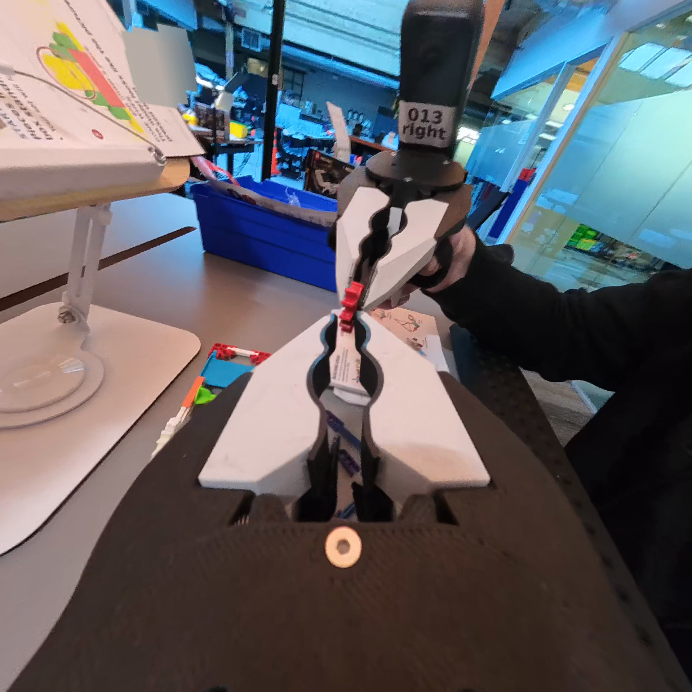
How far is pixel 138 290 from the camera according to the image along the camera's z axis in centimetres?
37.1

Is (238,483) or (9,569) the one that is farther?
(9,569)

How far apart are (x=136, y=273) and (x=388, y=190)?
0.373 meters

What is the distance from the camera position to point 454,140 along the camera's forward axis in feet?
0.704

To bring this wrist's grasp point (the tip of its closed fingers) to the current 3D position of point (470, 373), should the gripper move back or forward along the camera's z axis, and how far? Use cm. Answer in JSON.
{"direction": "forward", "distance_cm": 23.1}

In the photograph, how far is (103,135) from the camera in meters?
0.201

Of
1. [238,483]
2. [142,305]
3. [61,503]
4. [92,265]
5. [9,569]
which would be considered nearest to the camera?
[238,483]

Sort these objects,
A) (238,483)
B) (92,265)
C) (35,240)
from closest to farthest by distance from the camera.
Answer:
(238,483) → (92,265) → (35,240)

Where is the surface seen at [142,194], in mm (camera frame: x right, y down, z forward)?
(-156, -116, 222)

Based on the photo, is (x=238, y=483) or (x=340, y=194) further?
(x=340, y=194)

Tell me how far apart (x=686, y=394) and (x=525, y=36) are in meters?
7.193

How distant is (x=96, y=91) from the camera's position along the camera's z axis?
20.8 cm

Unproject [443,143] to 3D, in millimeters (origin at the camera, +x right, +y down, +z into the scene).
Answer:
(73, -151, 217)

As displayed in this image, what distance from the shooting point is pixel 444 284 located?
1.088 feet

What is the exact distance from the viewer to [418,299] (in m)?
0.566

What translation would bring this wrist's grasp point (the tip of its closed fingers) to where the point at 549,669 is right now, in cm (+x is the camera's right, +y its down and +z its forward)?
(2.6, 5.7, -11.4)

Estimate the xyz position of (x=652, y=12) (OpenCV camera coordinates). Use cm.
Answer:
(259.1, -281.7, 245.2)

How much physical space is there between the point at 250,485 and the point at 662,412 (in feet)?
1.347

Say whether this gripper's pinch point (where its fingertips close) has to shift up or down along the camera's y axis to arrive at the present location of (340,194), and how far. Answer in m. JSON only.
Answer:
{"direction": "up", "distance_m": 0.089}

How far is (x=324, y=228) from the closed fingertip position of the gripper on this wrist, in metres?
0.324

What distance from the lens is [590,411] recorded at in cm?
194.3

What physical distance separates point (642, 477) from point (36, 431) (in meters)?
0.515

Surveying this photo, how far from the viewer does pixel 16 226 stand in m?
0.414

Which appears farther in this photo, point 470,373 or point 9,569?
point 470,373

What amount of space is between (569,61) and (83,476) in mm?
5581

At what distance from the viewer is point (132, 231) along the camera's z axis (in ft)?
1.615

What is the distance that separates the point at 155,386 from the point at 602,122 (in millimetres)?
4477
